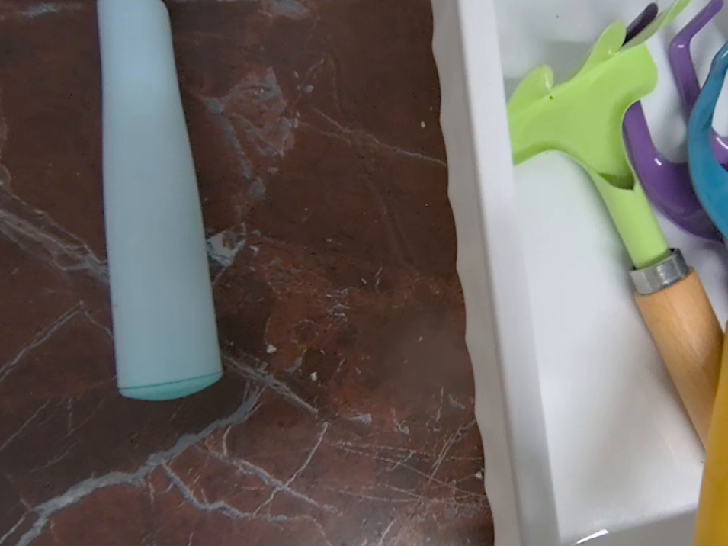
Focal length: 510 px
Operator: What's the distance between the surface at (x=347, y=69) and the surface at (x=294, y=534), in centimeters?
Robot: 14.3cm
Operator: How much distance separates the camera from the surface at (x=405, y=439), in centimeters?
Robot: 17.0cm
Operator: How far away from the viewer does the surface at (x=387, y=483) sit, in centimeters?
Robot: 16.8cm
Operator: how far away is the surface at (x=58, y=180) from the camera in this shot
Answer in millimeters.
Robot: 163mm
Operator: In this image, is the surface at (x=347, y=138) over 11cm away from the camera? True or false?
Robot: True
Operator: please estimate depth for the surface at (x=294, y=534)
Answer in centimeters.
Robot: 16.3cm
